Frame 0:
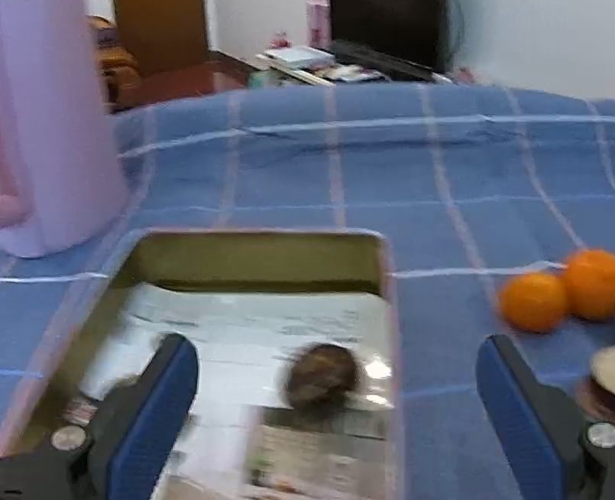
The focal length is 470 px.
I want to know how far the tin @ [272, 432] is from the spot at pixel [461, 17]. Estimated: 171.8 cm.
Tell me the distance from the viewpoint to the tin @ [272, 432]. That's 20.5 cm.
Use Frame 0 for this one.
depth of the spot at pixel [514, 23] Roughly 132.4 cm from the viewpoint.
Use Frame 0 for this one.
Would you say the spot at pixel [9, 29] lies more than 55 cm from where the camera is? no
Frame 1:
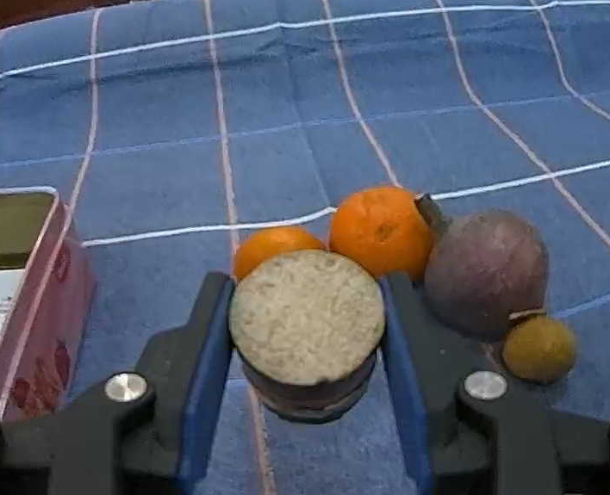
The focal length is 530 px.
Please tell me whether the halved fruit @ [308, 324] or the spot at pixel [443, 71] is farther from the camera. The spot at pixel [443, 71] is the more distant one.
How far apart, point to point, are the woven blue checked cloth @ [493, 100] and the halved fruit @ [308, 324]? Roughly 29.9 cm in a straight line.
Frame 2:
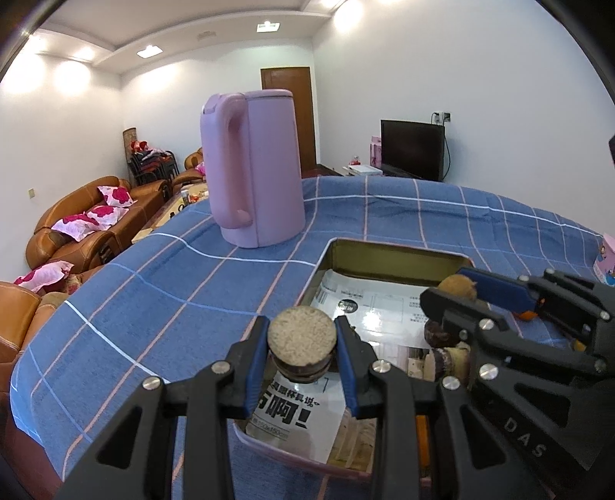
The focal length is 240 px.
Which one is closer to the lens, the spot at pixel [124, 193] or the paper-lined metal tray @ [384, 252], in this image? Closer: the paper-lined metal tray @ [384, 252]
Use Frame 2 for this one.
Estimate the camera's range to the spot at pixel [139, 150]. 284.3 cm from the camera.
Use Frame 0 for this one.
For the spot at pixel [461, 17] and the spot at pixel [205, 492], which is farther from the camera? The spot at pixel [461, 17], I'd say.
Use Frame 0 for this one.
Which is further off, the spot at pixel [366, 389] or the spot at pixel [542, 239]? The spot at pixel [542, 239].
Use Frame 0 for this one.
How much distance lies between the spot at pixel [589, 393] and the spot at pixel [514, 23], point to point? Estimated: 151.1 cm.
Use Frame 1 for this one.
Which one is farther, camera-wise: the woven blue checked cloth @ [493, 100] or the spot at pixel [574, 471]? Probably the woven blue checked cloth @ [493, 100].
